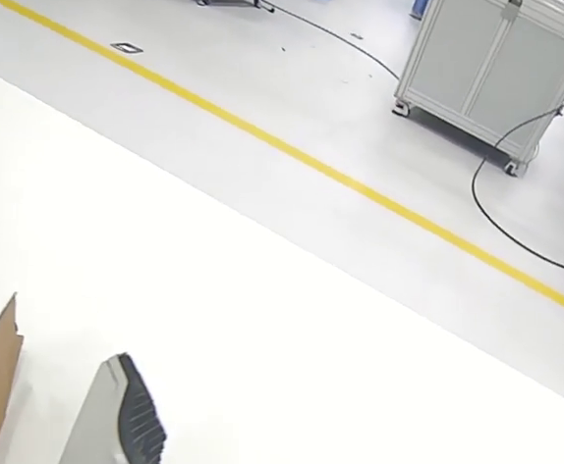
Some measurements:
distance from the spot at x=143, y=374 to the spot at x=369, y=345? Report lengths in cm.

roughly 19.6 centimeters

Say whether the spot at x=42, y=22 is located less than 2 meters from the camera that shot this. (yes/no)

no

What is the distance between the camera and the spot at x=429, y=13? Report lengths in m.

roughly 2.970 meters

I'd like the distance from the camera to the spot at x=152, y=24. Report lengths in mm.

roughly 3196 millimeters

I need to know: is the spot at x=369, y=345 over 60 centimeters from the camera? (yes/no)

no

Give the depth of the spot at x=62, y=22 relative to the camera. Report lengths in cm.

roughly 280.0 centimeters

